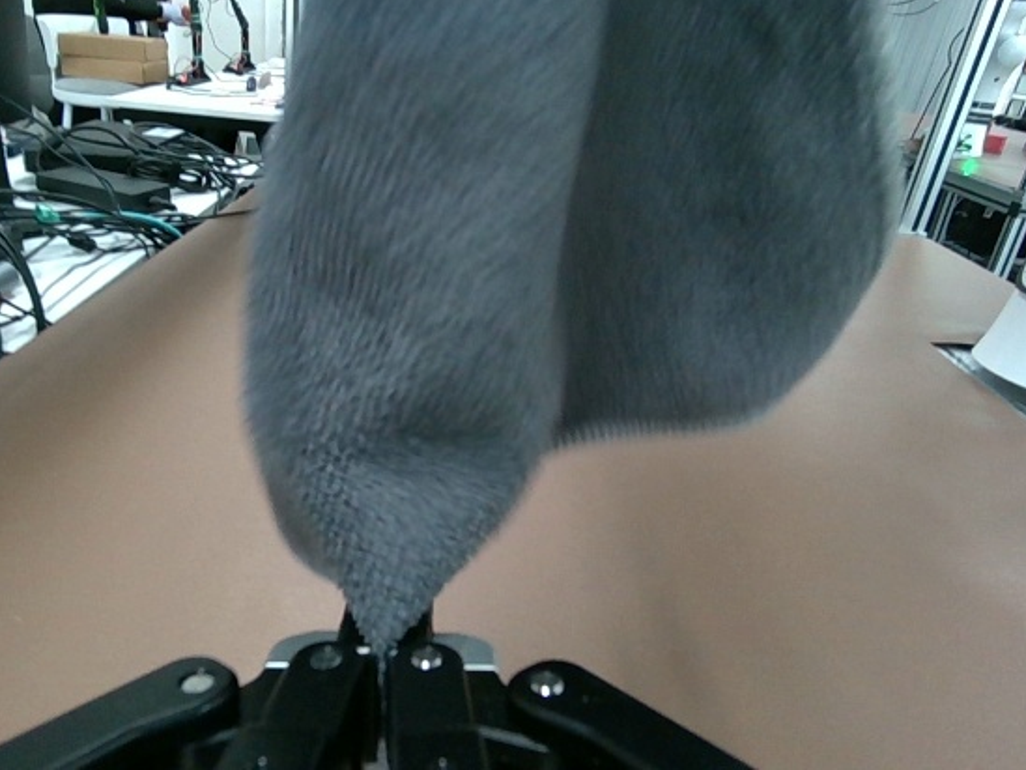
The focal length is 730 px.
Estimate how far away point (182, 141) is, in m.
1.400
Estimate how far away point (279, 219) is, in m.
0.117
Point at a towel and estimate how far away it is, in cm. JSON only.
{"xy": [580, 182], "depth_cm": 13.0}
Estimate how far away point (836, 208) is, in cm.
12.7
